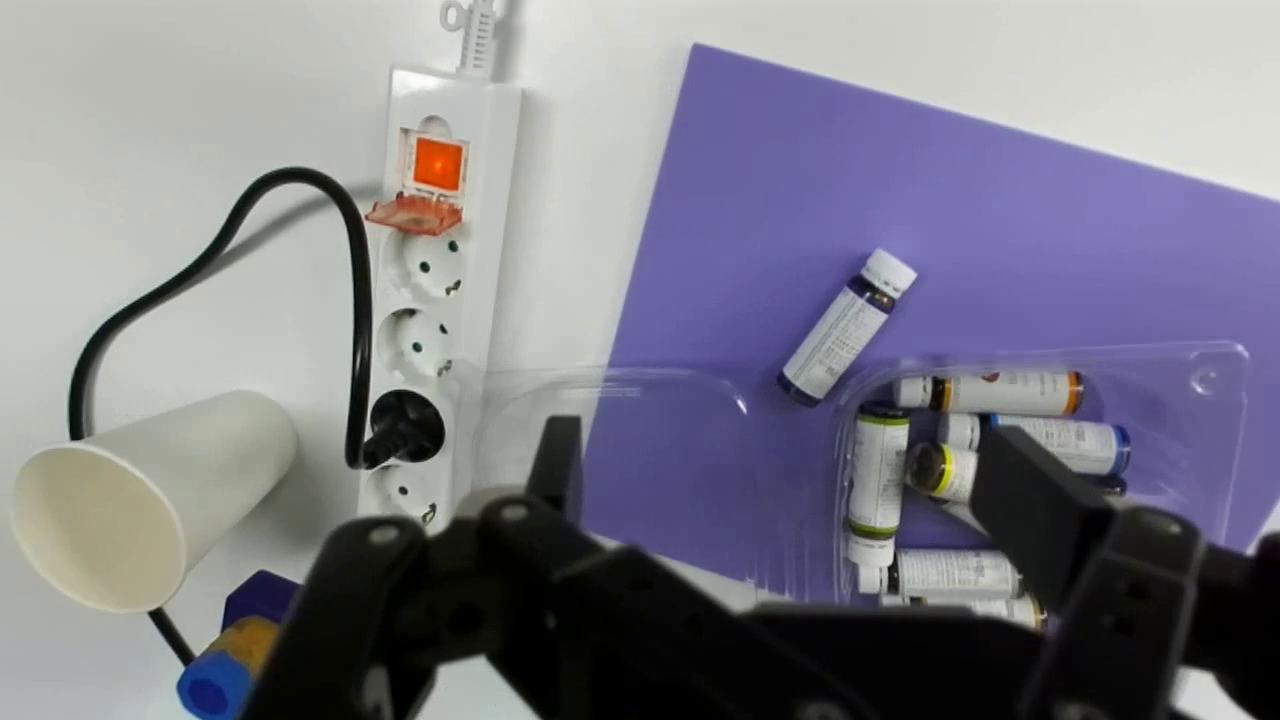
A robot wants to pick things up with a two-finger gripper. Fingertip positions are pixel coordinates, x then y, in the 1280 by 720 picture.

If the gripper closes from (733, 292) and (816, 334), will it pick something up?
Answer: No

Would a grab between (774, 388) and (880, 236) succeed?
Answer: Yes

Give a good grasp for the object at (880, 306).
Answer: [[802, 299], [879, 351]]

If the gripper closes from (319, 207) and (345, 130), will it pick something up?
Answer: Yes

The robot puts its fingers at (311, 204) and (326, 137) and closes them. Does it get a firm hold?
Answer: Yes

